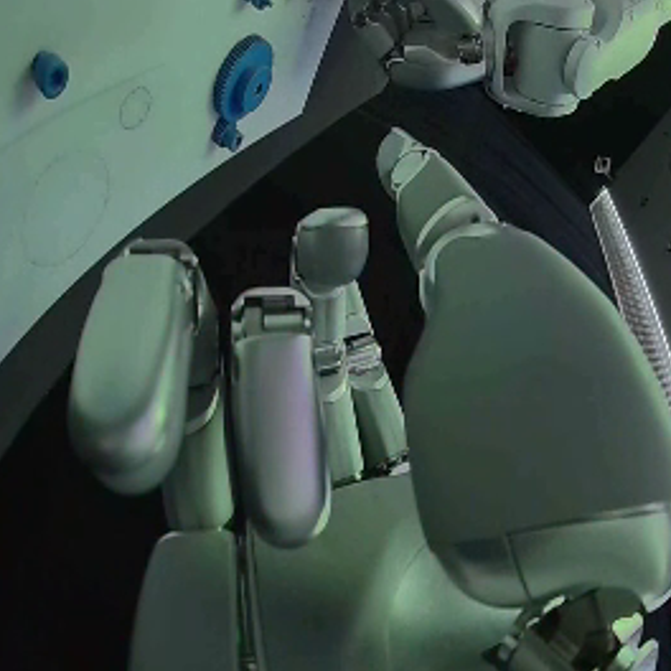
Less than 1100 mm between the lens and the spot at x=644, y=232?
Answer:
Nope.
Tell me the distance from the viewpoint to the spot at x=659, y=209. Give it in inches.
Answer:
About 59.1 in.
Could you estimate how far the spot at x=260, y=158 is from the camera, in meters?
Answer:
About 0.407 m.
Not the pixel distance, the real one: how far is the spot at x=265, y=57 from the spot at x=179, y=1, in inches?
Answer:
About 3.9 in.
